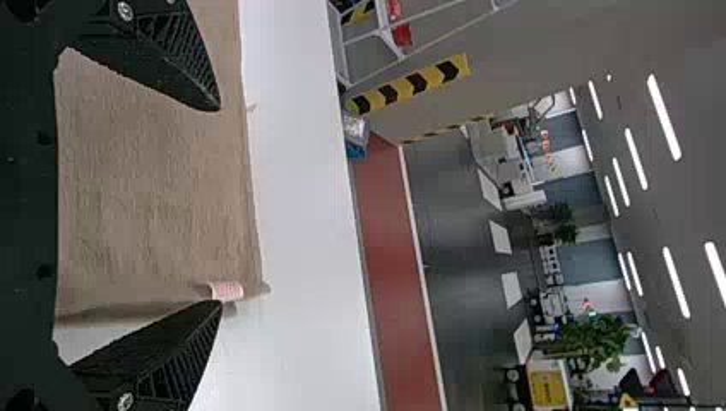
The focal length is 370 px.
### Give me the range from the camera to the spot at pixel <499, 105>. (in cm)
256.0 cm

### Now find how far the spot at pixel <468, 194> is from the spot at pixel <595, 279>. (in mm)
10309 mm

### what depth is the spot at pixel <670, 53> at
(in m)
2.202 m

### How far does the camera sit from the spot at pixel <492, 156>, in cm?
673.9 cm

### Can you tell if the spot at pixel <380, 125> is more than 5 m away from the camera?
no

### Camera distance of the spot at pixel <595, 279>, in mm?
12868 mm

